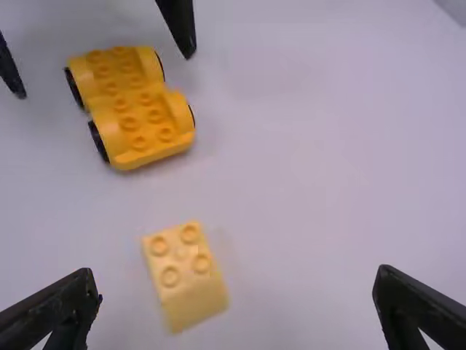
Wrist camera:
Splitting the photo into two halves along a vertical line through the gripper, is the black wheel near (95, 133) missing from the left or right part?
right
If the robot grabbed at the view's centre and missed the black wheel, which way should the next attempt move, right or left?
left
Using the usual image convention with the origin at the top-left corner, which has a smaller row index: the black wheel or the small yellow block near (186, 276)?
the black wheel
